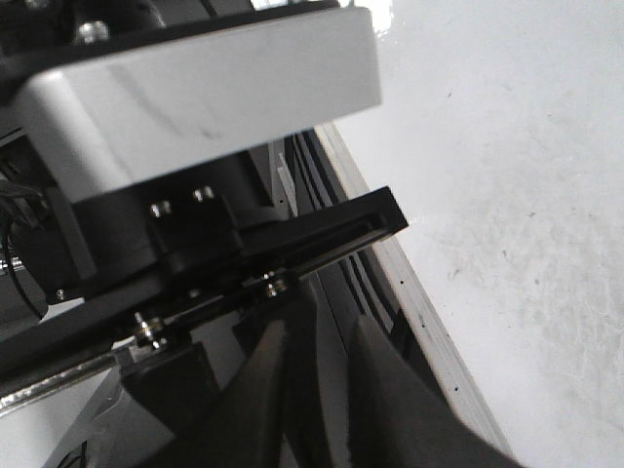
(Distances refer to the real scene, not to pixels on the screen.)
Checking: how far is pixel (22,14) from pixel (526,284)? 26.2 cm
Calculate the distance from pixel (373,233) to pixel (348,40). 9.1 cm
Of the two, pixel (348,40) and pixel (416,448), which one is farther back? pixel (348,40)
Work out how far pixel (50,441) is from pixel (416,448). 42.8 cm
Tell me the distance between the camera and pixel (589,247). 25.4 cm
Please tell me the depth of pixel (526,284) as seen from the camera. 27.2 cm
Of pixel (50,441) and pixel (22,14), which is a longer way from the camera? pixel (50,441)
